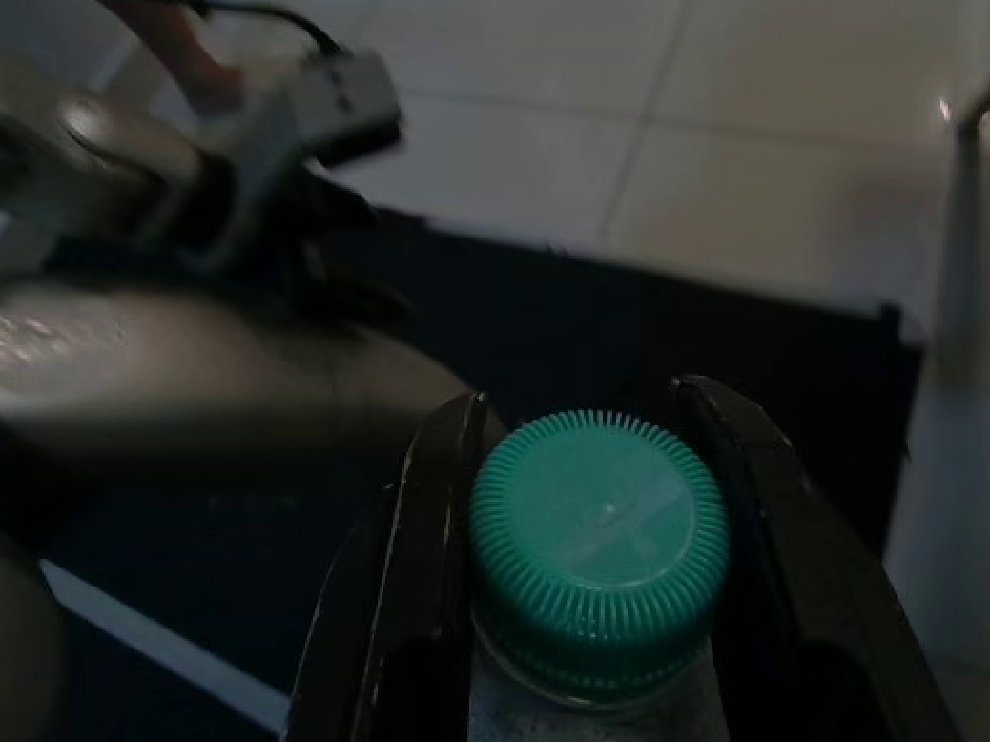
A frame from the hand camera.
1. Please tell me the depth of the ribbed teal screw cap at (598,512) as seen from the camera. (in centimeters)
roughly 7.9 centimeters
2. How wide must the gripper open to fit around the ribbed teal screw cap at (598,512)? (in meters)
roughly 0.026 meters
